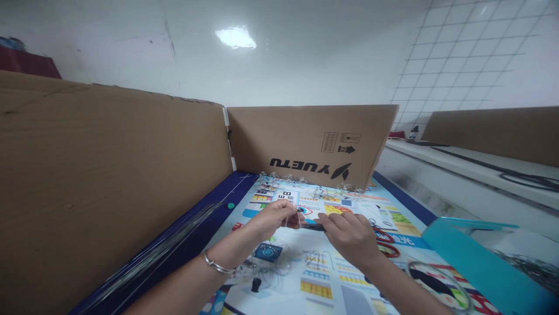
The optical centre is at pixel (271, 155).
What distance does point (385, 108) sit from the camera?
0.45 meters

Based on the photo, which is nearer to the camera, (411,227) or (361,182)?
(411,227)

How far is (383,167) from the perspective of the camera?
927mm

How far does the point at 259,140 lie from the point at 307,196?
1.279 feet

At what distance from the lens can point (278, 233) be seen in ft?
1.24

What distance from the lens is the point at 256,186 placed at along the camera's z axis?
2.001 feet

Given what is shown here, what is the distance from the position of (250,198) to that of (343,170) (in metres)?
0.41

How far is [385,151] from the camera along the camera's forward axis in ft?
3.14

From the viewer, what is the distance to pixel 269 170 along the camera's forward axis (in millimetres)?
720

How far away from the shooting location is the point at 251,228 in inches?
9.82

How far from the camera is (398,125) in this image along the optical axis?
1.03 metres

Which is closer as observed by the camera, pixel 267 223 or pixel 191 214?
pixel 267 223

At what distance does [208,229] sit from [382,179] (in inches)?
37.77

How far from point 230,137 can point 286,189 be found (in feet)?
1.48

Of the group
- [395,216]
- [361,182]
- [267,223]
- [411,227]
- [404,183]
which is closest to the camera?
[267,223]

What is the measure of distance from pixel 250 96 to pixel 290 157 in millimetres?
829

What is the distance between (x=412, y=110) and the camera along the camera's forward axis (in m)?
0.97

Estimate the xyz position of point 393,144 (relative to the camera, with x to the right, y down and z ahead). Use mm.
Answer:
(765, -95, 864)

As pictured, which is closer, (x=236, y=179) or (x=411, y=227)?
(x=411, y=227)

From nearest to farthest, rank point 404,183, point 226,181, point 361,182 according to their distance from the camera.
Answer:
point 361,182 → point 226,181 → point 404,183

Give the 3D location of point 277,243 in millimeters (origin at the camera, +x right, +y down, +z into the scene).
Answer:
(16, 295, 352)

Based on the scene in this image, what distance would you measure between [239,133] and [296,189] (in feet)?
1.46

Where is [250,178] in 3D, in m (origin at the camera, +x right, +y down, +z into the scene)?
(-0.109, 0.158, 0.720)
